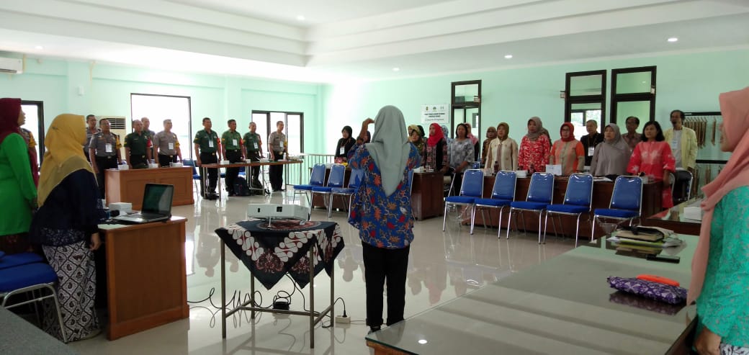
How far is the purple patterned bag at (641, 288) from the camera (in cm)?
196.8
